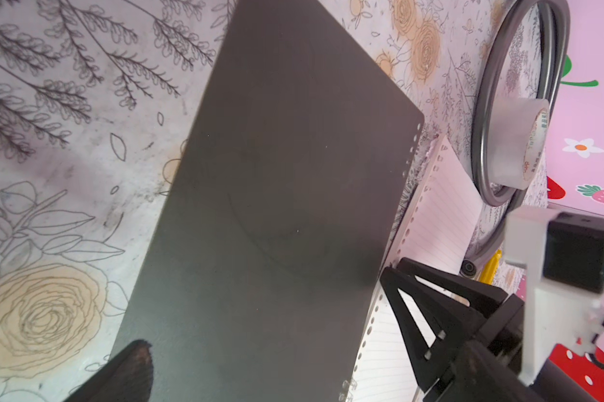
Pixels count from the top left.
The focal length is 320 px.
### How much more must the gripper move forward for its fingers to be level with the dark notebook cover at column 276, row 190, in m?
Around 0.087 m forward.

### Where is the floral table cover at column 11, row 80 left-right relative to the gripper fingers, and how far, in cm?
From here, 8.8 cm to the left.

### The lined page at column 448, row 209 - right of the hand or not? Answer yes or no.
Yes.

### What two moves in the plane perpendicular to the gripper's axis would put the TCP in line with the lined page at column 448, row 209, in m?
Move 0.141 m to the right and 0.099 m down.

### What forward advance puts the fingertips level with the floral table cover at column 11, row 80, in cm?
Still 3.3 cm.

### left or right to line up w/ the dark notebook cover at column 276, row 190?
Left, no doubt.

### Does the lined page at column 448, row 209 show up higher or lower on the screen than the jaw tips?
The lined page at column 448, row 209 is higher in the picture.

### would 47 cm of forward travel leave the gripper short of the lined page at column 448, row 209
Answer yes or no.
No.

